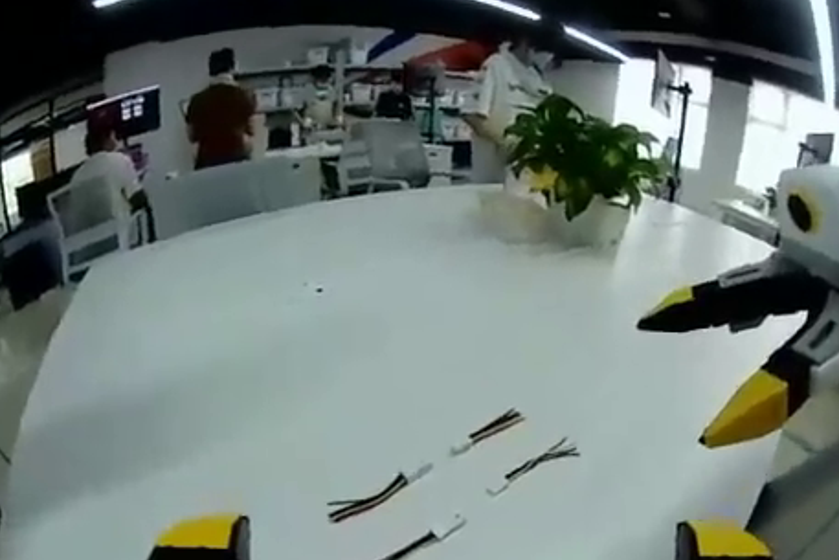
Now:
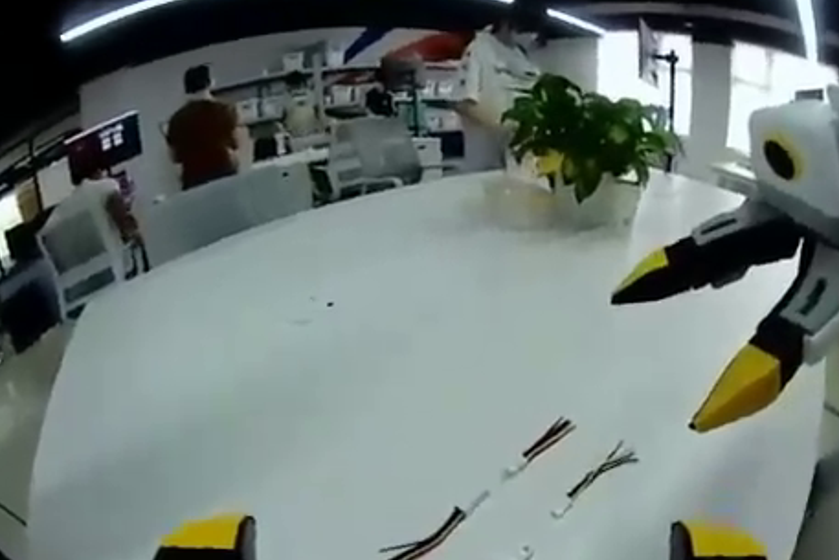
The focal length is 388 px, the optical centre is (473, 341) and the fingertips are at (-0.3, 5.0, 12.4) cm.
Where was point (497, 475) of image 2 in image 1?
[443, 451]
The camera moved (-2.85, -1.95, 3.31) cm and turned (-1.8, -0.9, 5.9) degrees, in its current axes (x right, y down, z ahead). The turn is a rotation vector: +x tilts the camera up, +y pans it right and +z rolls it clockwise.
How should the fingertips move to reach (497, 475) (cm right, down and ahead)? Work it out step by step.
Same point in image 1: (443, 451)
Lens distortion: small
Without the rotation = (443, 451) rotated by (1.8, 0.9, -5.9) degrees = (460, 440)
Disparity in x = 460 - 497 = -37 px
Pixels from centre = 460 - 473 = -13 px
Depth = (focal length × move right - pixels from centre × move ahead) / disparity = (388 × (-2.85) - (-13) × 3.31) / (-37) = (-1105.8 - (-43.03)) / (-37) = -1062.77 / (-37) = 28.7 cm
Right of the camera ≈ 1.9 cm
Down from the camera ≈ 10.3 cm
Offset = (right, down, depth) - fingertips = (1.9, 10.3, 28.7) - (-0.3, 5.0, 12.4) = (2.2, 5.3, 16.3) cm
Is that point where the fingertips would close? no
